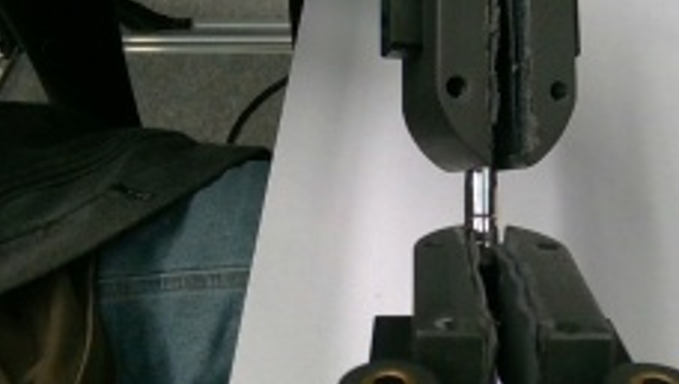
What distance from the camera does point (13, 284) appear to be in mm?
297

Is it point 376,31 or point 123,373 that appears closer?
point 376,31

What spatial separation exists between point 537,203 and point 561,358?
0.562 ft

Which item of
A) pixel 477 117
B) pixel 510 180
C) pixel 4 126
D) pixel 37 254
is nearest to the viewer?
pixel 477 117

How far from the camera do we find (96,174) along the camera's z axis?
0.38 m

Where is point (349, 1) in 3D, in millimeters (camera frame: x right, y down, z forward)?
(6, -89, 311)

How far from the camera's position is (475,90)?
0.10 metres

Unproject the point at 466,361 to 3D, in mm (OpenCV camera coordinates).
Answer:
(15, 19, 72)

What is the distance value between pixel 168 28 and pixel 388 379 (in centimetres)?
132.0

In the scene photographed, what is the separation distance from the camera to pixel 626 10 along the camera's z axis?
28.5 cm

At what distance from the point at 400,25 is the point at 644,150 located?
18.1 centimetres

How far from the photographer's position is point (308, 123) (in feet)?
0.88

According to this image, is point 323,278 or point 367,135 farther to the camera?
point 367,135

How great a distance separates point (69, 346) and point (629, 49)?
282mm

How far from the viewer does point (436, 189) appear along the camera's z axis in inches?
9.50

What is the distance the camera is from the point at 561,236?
221mm

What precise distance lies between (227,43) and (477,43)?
3.966ft

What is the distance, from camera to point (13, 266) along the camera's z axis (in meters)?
0.31

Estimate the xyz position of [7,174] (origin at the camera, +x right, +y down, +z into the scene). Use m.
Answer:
(-0.174, -0.009, 0.367)

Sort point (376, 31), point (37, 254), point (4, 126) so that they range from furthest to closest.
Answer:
point (4, 126), point (37, 254), point (376, 31)

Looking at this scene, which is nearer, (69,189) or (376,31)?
(376,31)

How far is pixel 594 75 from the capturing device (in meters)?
0.26

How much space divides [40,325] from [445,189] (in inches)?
7.85
